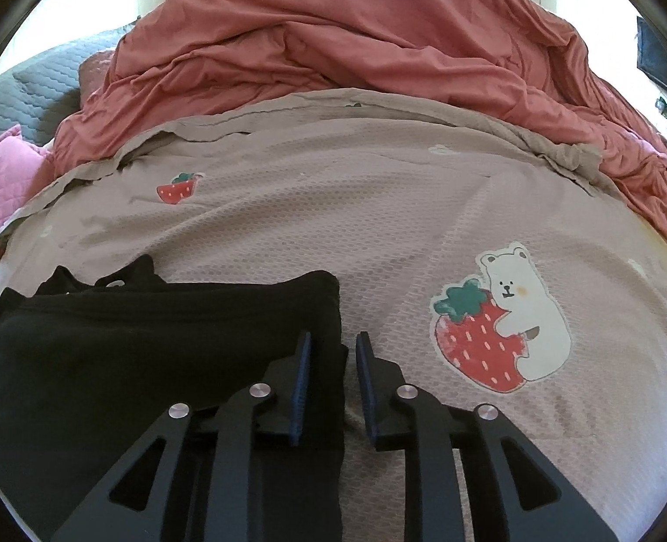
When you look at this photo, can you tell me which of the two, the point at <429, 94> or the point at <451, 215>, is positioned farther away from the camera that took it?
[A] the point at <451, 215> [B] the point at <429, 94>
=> B
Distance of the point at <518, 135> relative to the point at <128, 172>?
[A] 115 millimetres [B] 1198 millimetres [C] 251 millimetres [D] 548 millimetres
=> D
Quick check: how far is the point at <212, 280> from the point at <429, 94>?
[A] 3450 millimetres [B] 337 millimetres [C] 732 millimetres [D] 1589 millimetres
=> B
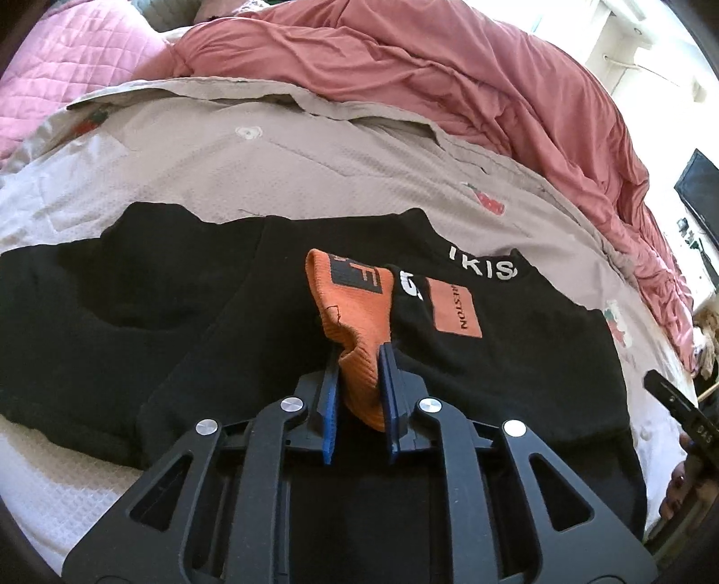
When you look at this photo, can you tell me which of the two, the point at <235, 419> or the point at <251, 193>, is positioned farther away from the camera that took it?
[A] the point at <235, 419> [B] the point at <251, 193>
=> B
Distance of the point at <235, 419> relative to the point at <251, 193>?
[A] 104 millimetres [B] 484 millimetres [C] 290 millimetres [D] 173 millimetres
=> D
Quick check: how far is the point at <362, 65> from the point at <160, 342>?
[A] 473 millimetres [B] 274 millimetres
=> A
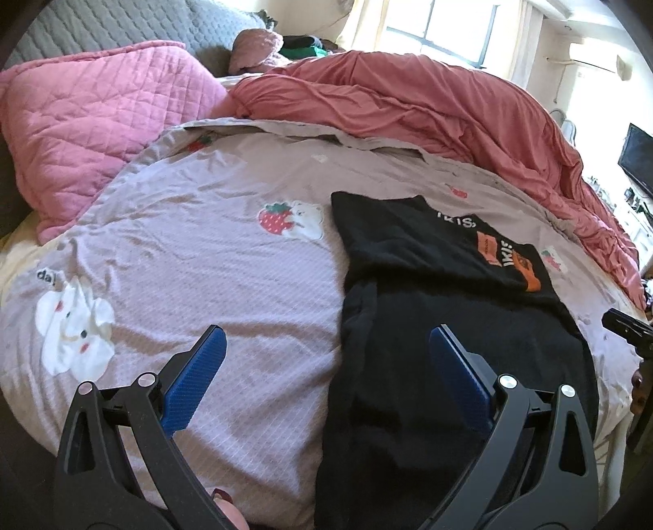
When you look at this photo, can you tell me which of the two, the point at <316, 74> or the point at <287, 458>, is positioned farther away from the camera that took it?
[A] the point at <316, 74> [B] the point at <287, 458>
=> A
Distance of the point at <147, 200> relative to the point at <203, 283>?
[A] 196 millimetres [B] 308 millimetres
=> A
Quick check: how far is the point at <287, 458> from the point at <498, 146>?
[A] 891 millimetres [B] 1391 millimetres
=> A
